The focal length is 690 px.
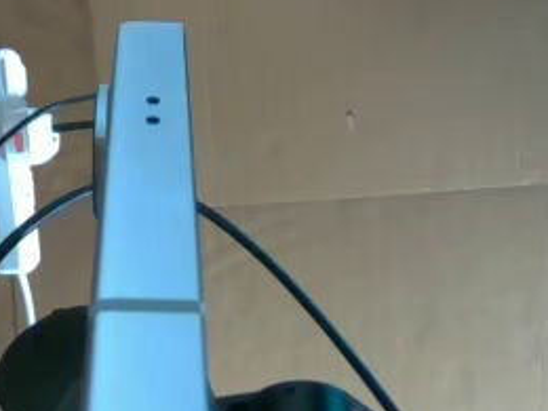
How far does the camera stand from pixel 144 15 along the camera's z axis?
3.255ft

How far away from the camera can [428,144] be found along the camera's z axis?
985mm

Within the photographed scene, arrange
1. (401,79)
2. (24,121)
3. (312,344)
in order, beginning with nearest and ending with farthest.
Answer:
(24,121), (401,79), (312,344)

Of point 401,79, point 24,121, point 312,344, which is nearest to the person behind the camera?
point 24,121

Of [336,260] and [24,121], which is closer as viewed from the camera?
[24,121]

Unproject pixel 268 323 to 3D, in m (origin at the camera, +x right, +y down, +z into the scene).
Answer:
(-0.013, 0.174, 1.039)

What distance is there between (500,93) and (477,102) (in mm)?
30

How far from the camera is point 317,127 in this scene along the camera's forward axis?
0.992 metres

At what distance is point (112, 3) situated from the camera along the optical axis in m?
0.990

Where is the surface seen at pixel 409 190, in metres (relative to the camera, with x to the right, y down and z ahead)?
(0.178, -0.021, 0.995)

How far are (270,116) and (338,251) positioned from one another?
213 millimetres

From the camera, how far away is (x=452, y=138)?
3.223ft

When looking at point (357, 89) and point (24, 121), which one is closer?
point (24, 121)

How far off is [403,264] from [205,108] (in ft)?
1.157

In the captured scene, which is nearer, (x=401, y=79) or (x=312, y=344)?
(x=401, y=79)

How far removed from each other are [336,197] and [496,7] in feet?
1.054

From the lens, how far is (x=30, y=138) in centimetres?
57.3

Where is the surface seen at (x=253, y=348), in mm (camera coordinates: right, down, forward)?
(-35, 212, 1042)

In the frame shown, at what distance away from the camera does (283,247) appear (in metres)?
1.016

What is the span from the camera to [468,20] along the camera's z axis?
0.961 m

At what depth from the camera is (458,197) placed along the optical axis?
993mm

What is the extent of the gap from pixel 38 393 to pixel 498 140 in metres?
0.837

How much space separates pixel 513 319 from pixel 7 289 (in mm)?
688
